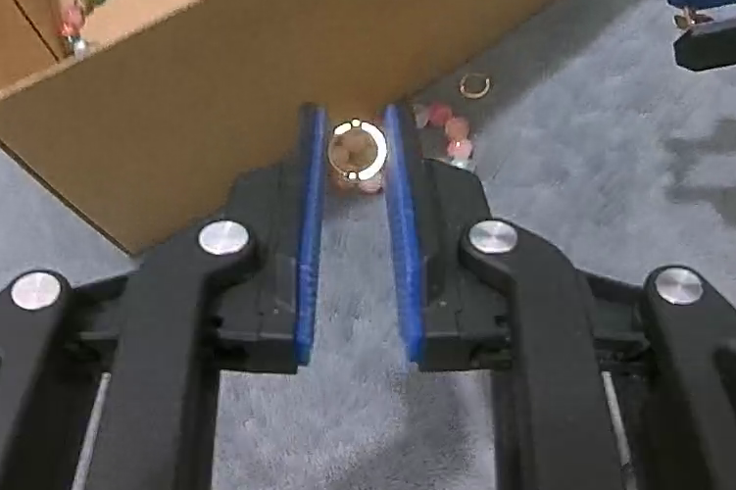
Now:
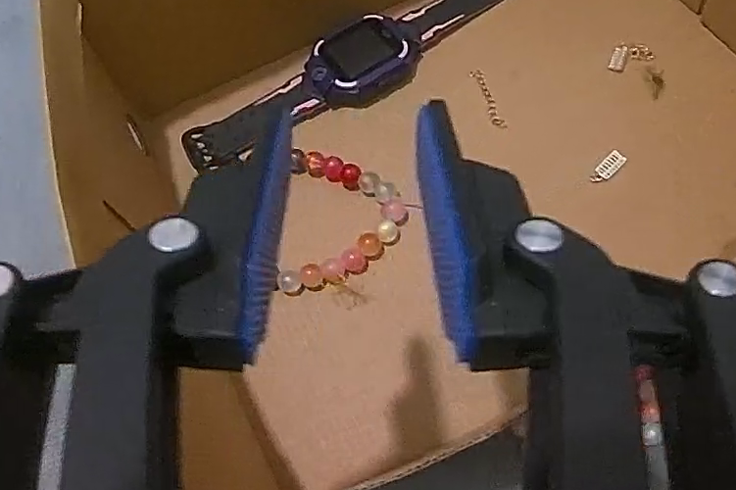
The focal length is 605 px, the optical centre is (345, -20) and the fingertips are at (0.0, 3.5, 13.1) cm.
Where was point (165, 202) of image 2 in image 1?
[51, 19]
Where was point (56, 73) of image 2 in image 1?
out of view
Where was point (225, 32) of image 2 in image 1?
out of view
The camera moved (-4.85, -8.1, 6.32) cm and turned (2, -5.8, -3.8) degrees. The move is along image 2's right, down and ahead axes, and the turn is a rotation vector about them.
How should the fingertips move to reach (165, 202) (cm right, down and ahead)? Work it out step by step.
In image 1: (51, 19)
Lens distortion: too large to triangulate
Estimated depth ~ 24.9 cm
Right of the camera ~ -8.1 cm
Down from the camera ~ 9.9 cm
From the fingertips = (right, down, depth) - fingertips = (-8.1, 9.9, 24.9) - (0.0, 3.5, 13.1) = (-8.1, 6.4, 11.8) cm
Would closing now pinch that exact spot? no
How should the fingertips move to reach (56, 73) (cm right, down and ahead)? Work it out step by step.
In image 1: out of view, so can't triangulate
Estimated depth ~ 18.9 cm
Right of the camera ~ -9.9 cm
Down from the camera ~ 3.2 cm
From the fingertips = (right, down, depth) - fingertips = (-9.9, 3.2, 18.9) - (0.0, 3.5, 13.1) = (-9.9, -0.3, 5.8) cm
Would closing now pinch that exact spot? no
